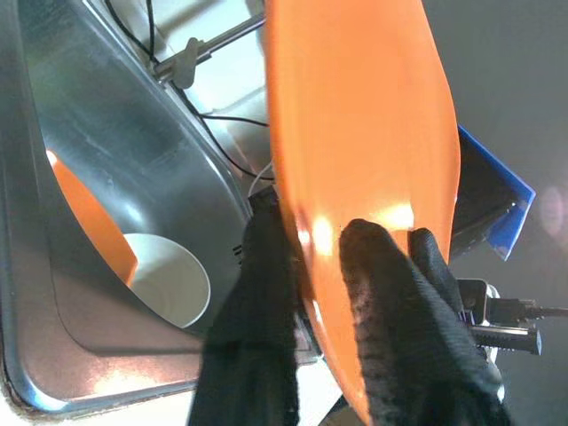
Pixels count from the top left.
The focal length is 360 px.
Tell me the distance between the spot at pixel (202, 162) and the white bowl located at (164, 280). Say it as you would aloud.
twenty-one centimetres
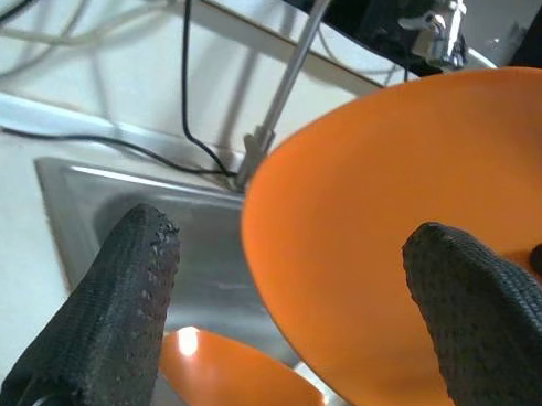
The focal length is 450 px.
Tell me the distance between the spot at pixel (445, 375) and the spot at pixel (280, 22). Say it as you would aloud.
fifty-one centimetres
